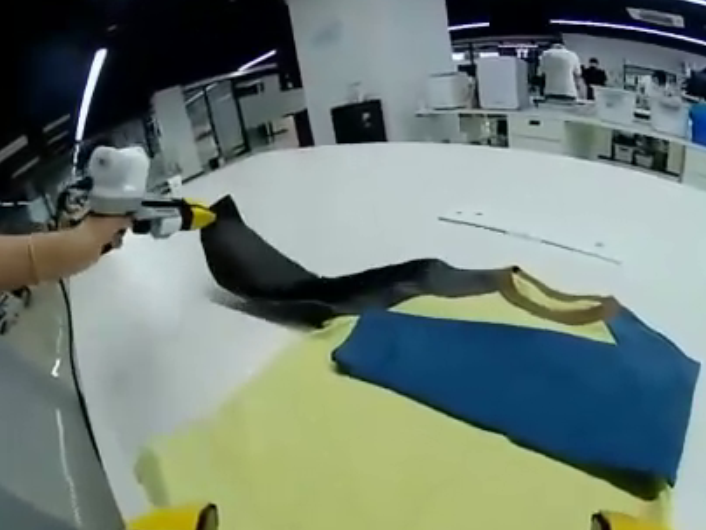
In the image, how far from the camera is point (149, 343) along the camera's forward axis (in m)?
0.443

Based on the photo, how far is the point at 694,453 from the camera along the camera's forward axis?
149mm

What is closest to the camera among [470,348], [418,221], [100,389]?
[470,348]

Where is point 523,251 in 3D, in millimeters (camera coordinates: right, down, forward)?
(216, -24, 437)

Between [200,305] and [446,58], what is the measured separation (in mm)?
3523

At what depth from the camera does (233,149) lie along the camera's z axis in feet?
18.492

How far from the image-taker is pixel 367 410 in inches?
10.57

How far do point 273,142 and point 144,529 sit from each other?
5.858 meters

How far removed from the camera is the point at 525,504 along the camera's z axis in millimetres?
169

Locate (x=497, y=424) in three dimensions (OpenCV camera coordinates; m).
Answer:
(0.101, 0.110, 0.226)

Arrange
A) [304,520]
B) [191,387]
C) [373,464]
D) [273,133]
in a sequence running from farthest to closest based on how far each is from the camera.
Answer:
[273,133], [191,387], [373,464], [304,520]

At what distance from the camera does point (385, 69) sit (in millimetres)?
2710

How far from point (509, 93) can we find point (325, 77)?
5.512 feet

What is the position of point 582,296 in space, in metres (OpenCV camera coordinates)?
(0.239, 0.024, 0.331)

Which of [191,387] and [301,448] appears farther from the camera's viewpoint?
[191,387]

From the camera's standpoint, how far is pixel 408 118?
2.924 metres

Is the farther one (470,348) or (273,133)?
(273,133)

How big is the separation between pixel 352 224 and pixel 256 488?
18.26 inches

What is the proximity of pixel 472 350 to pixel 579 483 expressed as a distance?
0.146 metres

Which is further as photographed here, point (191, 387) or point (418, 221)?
point (418, 221)

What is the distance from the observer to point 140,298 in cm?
59.0

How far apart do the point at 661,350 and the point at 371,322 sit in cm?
28.3

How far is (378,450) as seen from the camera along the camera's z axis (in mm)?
233
